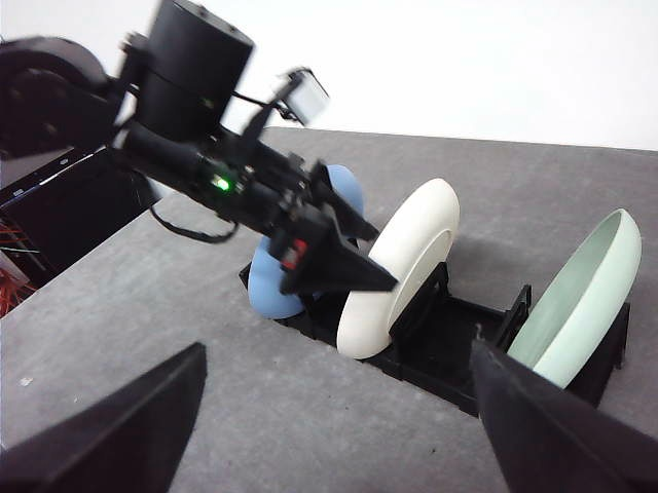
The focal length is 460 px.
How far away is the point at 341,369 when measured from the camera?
0.522 m

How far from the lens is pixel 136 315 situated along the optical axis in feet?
2.335

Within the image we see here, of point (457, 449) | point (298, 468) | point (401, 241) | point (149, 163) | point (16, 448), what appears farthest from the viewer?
point (298, 468)

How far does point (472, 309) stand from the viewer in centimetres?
52.1

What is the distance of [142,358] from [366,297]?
392 mm

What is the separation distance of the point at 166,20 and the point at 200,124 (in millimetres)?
65

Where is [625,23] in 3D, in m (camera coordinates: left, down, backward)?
(-0.360, -0.278, -0.581)

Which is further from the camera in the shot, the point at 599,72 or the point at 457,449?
the point at 599,72

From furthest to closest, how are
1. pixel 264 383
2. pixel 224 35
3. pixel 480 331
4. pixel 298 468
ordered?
pixel 264 383 → pixel 480 331 → pixel 298 468 → pixel 224 35

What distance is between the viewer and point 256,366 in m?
0.562

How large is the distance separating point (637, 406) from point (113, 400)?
1.466ft

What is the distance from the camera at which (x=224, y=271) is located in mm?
734

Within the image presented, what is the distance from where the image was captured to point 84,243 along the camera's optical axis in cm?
173.6

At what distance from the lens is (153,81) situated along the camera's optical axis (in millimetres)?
295

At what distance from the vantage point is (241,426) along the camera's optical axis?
1.645 feet

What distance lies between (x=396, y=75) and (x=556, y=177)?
33.9cm

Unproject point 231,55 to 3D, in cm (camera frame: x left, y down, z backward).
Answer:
(6.7, -11.9, -29.4)

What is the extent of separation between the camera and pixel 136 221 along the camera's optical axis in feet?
3.141

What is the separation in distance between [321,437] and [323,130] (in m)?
0.728

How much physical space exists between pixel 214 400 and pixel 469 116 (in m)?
0.606

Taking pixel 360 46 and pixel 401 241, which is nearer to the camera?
pixel 401 241

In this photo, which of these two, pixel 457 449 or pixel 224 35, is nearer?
pixel 224 35

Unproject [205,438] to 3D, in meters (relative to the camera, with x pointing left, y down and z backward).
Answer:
(0.143, 0.208, -0.502)
